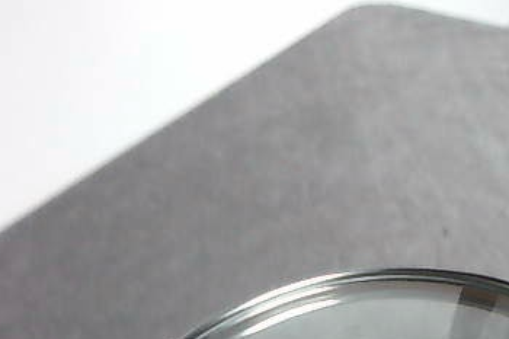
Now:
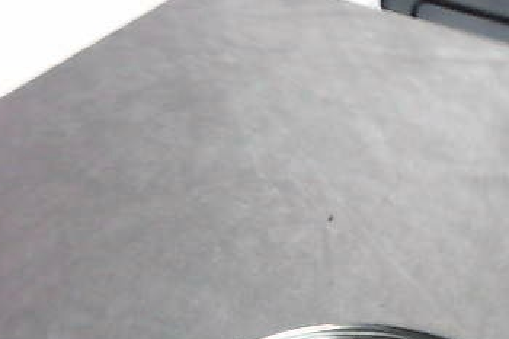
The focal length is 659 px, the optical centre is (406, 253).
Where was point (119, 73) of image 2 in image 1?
[262, 102]
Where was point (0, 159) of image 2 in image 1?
[157, 181]
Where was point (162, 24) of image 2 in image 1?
[301, 56]
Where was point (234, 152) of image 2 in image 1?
[358, 170]
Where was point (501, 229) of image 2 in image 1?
out of view
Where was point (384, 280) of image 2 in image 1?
hidden
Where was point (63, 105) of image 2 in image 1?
[212, 133]
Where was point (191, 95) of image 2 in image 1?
[323, 119]
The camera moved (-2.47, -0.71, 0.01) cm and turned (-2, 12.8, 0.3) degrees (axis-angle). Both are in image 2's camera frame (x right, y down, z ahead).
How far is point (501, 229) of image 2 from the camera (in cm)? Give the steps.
In image 1: out of view, so can't triangulate
Estimated depth ≈ 50.6 cm
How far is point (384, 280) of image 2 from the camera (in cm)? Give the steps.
In image 1: hidden, so can't triangulate
Estimated depth ≈ 44.7 cm
